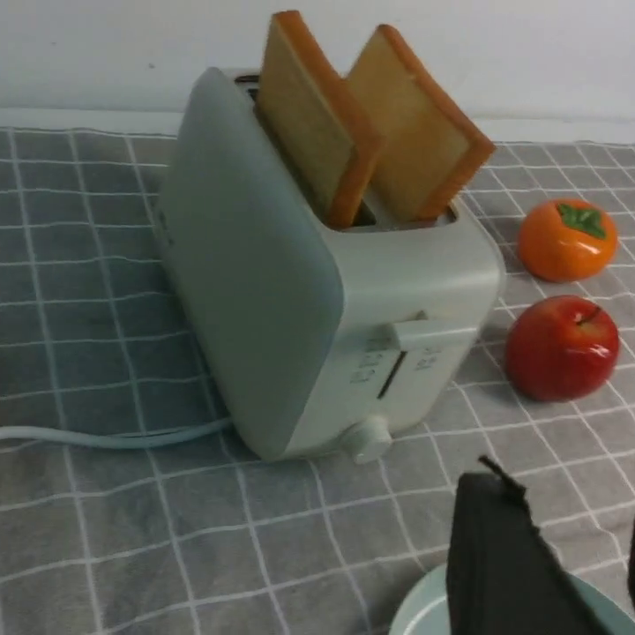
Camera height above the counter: 0.409 metres
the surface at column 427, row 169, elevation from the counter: 0.187 metres
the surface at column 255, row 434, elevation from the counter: 0.033 metres
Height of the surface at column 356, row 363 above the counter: 0.111 metres
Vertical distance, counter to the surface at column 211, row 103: 0.154 metres
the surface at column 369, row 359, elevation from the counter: 0.113 metres
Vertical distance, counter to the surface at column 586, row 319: 0.070 metres
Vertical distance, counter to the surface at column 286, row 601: 0.000 metres
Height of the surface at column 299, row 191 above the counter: 0.164 metres
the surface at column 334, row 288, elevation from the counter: 0.157 metres
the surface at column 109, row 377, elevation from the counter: 0.000 metres
